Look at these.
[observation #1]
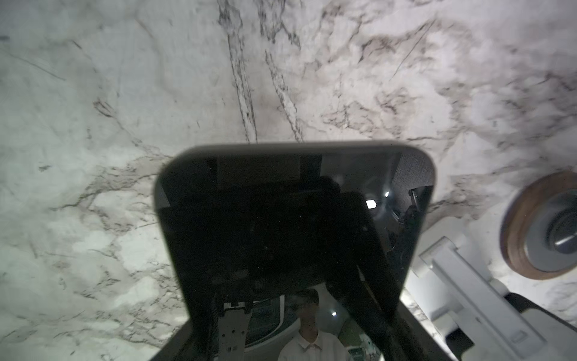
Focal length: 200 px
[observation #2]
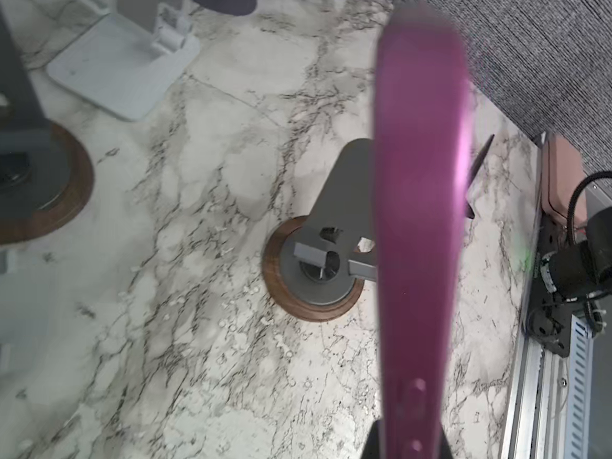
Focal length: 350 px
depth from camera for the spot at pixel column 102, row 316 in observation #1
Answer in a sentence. The camera is separated from the spot at pixel column 102, row 316 in observation #1 by 165mm.
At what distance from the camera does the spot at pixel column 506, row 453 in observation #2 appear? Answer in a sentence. The camera sees the spot at pixel column 506, row 453 in observation #2 at a depth of 310mm.
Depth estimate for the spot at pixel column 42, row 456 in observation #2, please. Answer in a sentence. The distance between the lens and the spot at pixel column 42, row 456 in observation #2 is 238mm.
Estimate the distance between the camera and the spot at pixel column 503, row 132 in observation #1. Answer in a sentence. The spot at pixel column 503, row 132 in observation #1 sits 160mm from the camera.
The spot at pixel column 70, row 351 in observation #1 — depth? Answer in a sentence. Looking through the camera, the spot at pixel column 70, row 351 in observation #1 is about 170mm away.
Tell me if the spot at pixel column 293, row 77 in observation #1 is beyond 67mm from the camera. yes
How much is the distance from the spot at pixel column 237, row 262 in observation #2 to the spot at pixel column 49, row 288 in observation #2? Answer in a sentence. Going straight from the spot at pixel column 237, row 262 in observation #2 to the spot at pixel column 49, row 288 in observation #2 covers 111mm.
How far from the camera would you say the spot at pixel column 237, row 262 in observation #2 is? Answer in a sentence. Judging by eye, the spot at pixel column 237, row 262 in observation #2 is 312mm from the camera.
